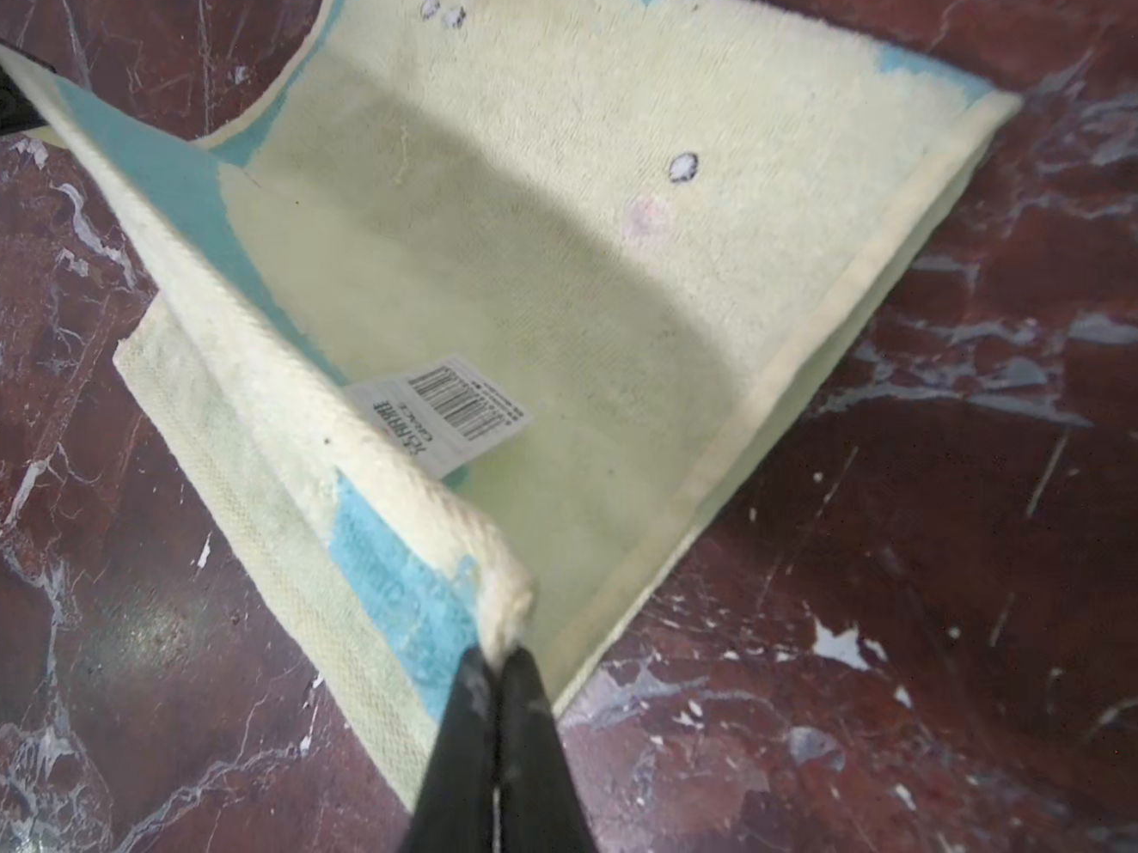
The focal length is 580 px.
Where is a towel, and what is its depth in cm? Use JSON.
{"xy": [536, 246], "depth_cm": 19.0}
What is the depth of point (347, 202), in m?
0.232
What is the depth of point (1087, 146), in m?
0.141
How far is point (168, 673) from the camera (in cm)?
23.5
